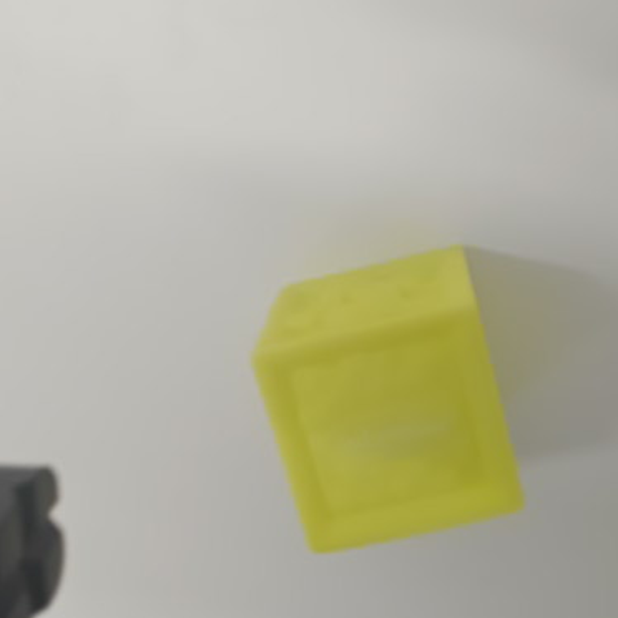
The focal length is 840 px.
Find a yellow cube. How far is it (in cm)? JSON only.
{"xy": [374, 371], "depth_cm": 19.2}
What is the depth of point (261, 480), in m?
0.254
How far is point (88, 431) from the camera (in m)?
0.250
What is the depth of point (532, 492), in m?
0.254
